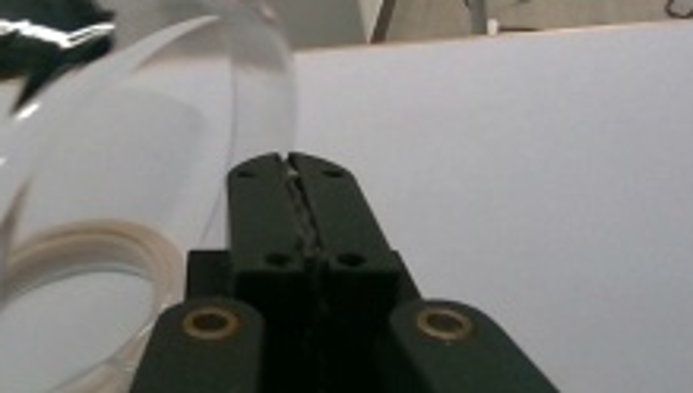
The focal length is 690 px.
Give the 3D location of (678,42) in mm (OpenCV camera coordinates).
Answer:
(184, -87, 421)

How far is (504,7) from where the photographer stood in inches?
82.52

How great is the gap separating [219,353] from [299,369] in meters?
0.018

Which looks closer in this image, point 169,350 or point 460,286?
point 169,350

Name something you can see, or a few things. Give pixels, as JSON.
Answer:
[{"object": "clear glass lid", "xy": [68, 172]}]

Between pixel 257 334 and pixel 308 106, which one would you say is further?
pixel 308 106

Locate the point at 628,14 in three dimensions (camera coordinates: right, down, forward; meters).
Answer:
(0.729, -0.483, 1.944)

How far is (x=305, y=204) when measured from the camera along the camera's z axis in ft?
0.322

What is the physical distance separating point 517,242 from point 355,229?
0.224 metres

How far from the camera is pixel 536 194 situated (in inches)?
12.91

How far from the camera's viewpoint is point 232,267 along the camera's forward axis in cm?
8.0

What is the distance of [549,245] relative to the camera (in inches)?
11.82

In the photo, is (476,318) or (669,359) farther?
(669,359)

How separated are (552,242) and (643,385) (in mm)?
73

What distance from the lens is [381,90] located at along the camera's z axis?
0.432 m

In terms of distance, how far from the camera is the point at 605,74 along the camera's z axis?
15.88 inches

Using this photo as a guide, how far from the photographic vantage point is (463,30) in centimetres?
200.9
